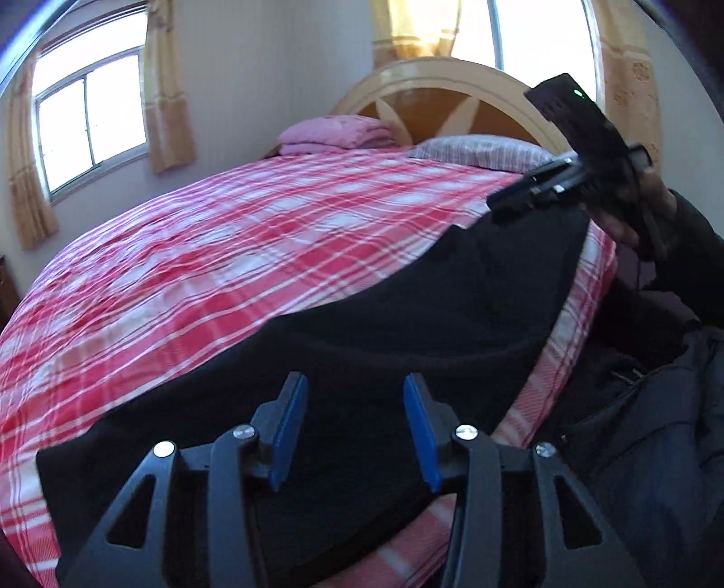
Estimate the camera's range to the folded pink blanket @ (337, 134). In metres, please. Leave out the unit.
1.165
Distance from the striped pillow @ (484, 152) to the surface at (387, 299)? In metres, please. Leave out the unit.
0.884
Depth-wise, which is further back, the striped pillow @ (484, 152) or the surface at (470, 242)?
striped pillow @ (484, 152)
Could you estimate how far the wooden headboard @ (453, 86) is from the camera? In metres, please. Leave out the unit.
0.956
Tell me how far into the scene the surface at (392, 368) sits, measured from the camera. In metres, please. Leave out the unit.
0.187
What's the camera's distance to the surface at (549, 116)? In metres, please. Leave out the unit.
0.151
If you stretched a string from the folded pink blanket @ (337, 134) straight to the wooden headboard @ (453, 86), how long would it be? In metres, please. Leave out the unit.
0.637
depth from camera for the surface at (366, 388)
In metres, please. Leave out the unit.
0.175
